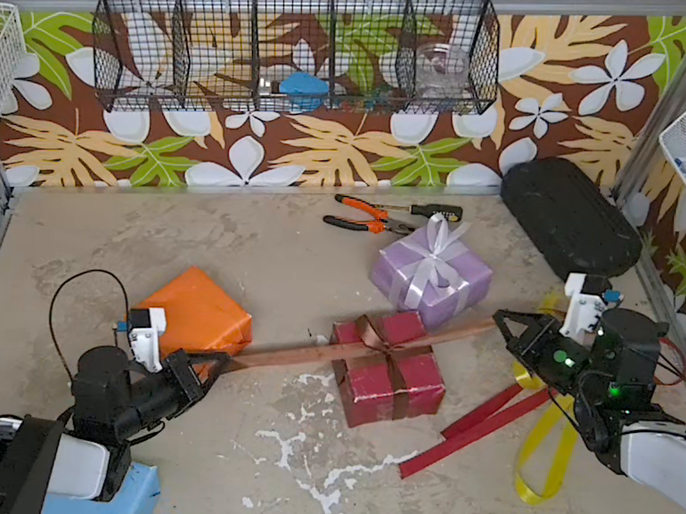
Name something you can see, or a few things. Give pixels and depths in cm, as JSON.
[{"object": "black oval case", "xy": [587, 236], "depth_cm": 108.9}, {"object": "orange handled pliers", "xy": [382, 223], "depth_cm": 116.1}]
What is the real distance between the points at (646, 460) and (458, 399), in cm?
35.5
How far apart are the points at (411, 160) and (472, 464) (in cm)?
57.0
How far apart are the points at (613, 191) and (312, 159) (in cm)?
59.2
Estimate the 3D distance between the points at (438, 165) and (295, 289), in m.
0.378
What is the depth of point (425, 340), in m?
0.906
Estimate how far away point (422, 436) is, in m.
0.935
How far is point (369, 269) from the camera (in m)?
1.113
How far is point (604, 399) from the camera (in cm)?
71.0
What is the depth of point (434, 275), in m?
1.005
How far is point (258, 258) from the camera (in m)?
1.141
